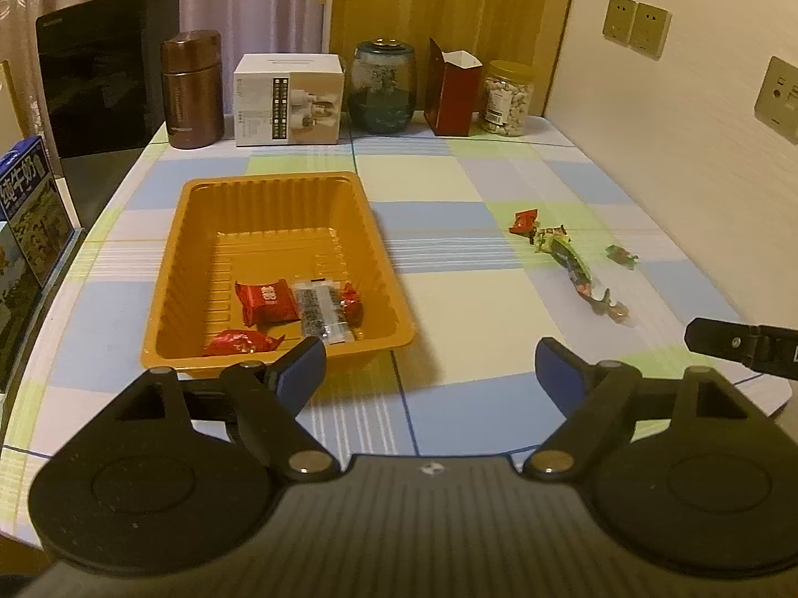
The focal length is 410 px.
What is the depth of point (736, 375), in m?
0.373
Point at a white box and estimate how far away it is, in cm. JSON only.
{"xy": [288, 101], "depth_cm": 62.5}
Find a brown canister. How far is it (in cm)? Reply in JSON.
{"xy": [191, 90], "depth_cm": 57.5}
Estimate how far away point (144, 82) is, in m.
0.699
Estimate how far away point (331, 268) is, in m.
0.450
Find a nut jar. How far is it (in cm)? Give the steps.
Location: (506, 98)
Endpoints: (486, 98), (531, 99)
Size in pixels = √((531 − 486)² + (99 − 98)²) = 45 px
Physical size ≈ 9.0 cm
Depth = focal length × physical size / size in pixels = 410 × 9.0 / 45 = 82.0 cm
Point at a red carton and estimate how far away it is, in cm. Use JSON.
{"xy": [454, 95], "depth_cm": 72.0}
